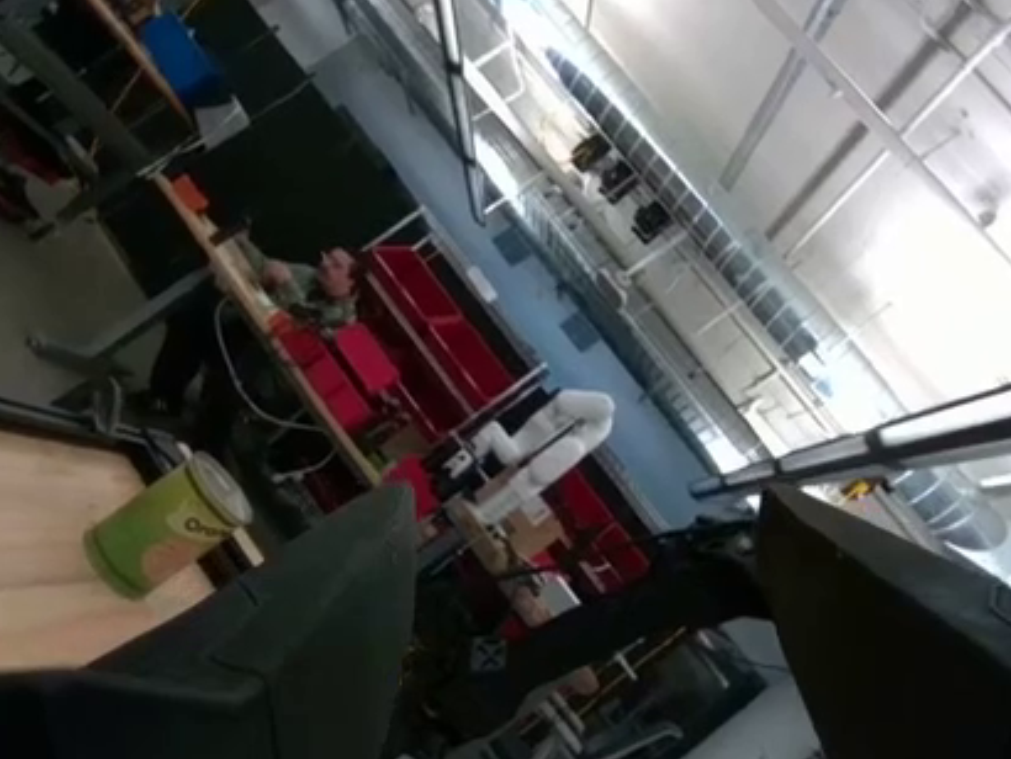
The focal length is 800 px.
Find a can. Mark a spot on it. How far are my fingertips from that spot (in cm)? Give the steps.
Where the fingertips would meet: at (599, 526), depth ≈ 11.0 cm
Can: at (176, 523), depth ≈ 58.8 cm
Forward = object depth - fingertip depth = 58.8 - 11.0 = 47.8 cm
Right of the fingertips ≈ -26.8 cm
Down from the fingertips ≈ 8.2 cm
Distance = √(forward² + right² + down²) = √(47.8² + (-26.8)² + 8.2²) = 55.4 cm
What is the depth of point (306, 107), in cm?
457.5
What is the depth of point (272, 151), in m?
4.47
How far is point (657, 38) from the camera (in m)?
3.79
